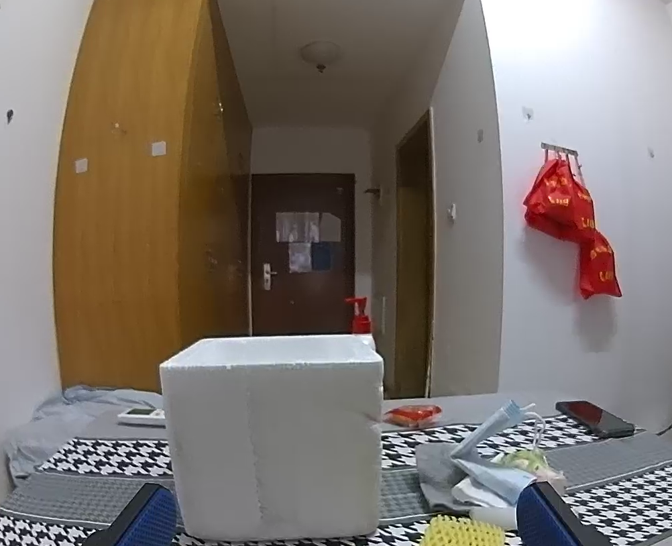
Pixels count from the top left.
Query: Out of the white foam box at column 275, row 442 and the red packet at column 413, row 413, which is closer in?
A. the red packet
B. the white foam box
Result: B
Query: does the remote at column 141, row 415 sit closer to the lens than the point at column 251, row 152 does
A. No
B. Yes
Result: B
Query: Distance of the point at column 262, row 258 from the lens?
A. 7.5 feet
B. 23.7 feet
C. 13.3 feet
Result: C
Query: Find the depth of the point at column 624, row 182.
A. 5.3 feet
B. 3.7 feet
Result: A
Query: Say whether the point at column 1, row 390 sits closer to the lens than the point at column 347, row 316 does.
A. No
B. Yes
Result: B
